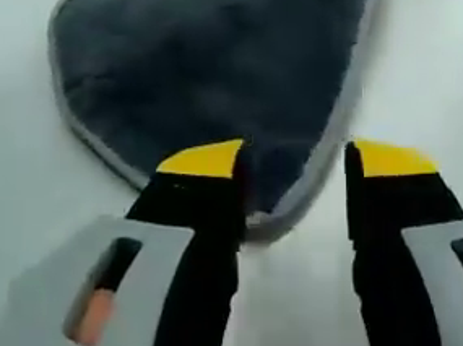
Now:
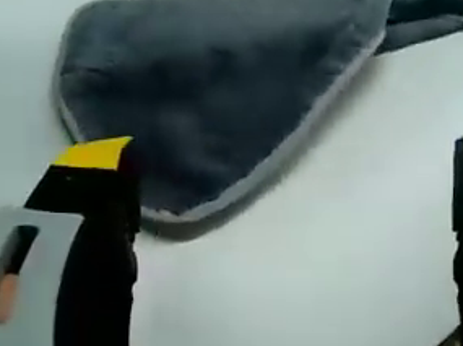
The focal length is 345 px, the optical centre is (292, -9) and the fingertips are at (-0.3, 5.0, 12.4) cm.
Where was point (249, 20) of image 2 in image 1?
out of view
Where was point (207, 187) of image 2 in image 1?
[289, 165]
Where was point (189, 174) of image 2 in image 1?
[263, 156]
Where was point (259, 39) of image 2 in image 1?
out of view
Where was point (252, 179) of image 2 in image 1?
[328, 140]
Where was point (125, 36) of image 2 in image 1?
[119, 23]
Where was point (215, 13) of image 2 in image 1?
out of view
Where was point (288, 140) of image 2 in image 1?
[346, 83]
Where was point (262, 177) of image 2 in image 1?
[336, 135]
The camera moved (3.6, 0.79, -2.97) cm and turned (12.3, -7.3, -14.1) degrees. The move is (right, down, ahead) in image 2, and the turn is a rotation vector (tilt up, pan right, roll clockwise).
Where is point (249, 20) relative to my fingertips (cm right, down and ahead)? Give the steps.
Match in image 1: out of view, so can't triangulate
Depth ≈ 37.5 cm
Right of the camera = (x − centre x) × depth / focal length = (249 − 292) × 37.5 / 345 = -4.7 cm
Down from the camera = (y − centre y) × depth / focal length = (20 − (-9)) × 37.5 / 345 = 3.2 cm
Offset = (right, down, depth) − fingertips = (-4.7, 3.2, 37.5) − (-0.3, 5.0, 12.4) = (-4.4, -1.8, 25.1) cm
Would the fingertips close on that exact spot? no
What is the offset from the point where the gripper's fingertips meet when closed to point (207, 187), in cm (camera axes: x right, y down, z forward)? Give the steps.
Match in image 1: (289, 165)
Lens distortion: too large to triangulate
Depth ≈ 16.1 cm
Right of the camera ≈ -4.6 cm
Down from the camera ≈ 10.6 cm
Offset = (right, down, depth) − fingertips = (-4.6, 10.6, 16.1) − (-0.3, 5.0, 12.4) = (-4.3, 5.6, 3.7) cm
Would the fingertips close on that exact spot? no
